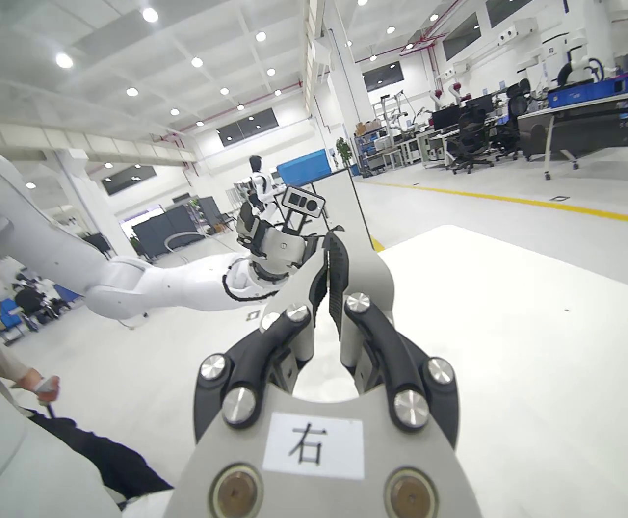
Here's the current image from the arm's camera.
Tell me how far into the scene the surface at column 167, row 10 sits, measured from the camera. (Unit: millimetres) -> 2755
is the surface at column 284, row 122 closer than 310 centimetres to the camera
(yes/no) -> no
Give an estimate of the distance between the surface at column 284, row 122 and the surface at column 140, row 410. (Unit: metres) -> 6.630
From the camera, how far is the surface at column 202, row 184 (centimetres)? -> 601.9
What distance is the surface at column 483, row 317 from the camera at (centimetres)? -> 34.8
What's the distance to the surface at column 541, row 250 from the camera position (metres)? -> 1.506
